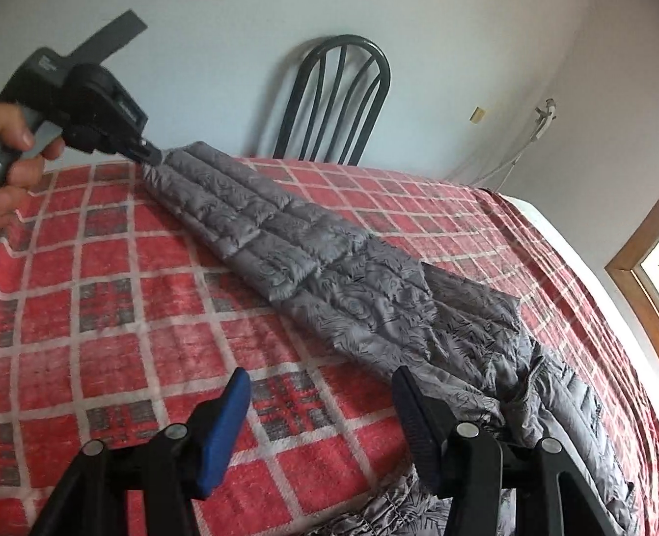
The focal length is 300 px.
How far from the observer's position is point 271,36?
64.5 centimetres

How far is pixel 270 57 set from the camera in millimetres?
696

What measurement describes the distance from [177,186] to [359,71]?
857 mm

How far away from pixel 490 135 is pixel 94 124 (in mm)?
1776

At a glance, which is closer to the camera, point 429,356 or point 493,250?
point 429,356

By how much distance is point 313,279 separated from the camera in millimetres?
229

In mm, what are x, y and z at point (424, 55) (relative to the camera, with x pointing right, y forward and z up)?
(361, 891, 815)

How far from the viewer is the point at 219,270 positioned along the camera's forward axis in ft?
0.728

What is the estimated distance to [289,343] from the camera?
0.199 meters

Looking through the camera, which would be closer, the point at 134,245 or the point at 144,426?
the point at 144,426

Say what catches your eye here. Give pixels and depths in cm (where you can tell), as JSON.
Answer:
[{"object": "grey quilted jacket", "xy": [350, 274]}, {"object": "black metal chair", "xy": [341, 102], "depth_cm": 91.4}, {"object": "red plaid cloth", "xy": [115, 303], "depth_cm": 16.6}]

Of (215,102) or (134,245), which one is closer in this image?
(134,245)

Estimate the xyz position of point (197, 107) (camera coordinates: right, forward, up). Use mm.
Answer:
(-371, 716, 468)

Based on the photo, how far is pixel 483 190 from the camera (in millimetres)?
734

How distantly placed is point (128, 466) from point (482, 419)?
0.210m

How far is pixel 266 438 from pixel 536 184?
191.3 centimetres

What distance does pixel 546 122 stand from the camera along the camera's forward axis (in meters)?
1.196

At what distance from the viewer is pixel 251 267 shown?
0.219m
